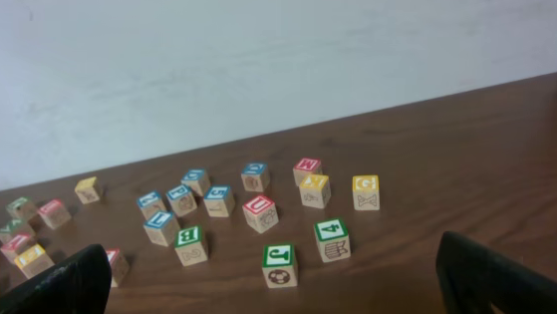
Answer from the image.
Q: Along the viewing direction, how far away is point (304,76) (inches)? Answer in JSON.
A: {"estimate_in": 23.2}
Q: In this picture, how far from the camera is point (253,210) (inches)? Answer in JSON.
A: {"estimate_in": 15.3}
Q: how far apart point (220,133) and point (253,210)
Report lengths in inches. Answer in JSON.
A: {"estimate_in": 10.8}
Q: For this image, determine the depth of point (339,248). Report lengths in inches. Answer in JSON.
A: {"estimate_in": 13.2}
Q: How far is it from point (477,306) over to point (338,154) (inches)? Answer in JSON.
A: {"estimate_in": 17.5}
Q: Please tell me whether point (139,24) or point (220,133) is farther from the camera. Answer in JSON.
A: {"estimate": "point (220,133)"}
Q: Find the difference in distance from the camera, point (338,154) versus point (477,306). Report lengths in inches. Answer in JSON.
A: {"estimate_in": 17.3}
